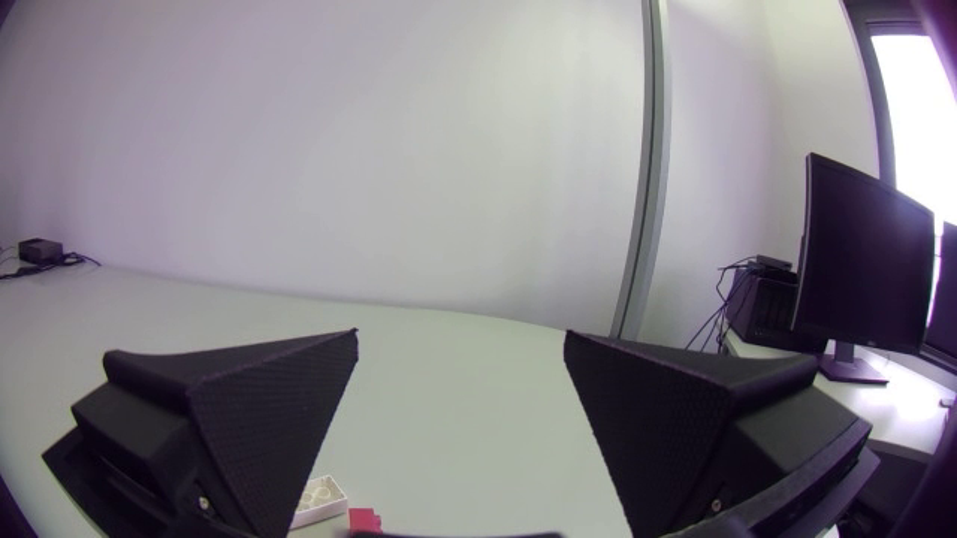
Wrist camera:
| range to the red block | 18 centimetres |
